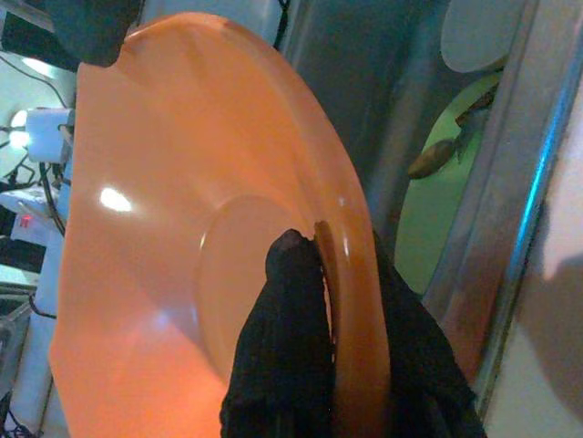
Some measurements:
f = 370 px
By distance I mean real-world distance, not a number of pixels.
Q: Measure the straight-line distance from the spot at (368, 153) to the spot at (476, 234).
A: 38 cm
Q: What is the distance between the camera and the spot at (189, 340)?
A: 20 cm
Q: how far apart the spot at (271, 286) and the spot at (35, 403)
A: 61 cm
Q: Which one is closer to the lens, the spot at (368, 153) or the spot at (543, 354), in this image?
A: the spot at (543, 354)
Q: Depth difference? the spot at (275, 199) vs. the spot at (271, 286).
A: 7 cm
